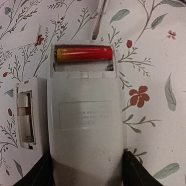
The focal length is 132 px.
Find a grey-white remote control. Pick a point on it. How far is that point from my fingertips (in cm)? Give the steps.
Where the fingertips would meet: at (88, 158), depth: about 9.4 cm
Grey-white remote control: at (85, 128), depth: about 8.4 cm
Ahead = object depth - fingertip depth = 8.4 - 9.4 = -1.0 cm
Right of the fingertips: about -0.2 cm
Down from the fingertips: about -2.8 cm
Straight-line distance = sqrt(ahead^2 + right^2 + down^2) = sqrt((-1.0)^2 + (-0.2)^2 + (-2.8)^2) = 3.0 cm
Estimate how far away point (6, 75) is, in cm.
14.6
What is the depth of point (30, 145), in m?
0.10
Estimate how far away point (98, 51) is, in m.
0.10
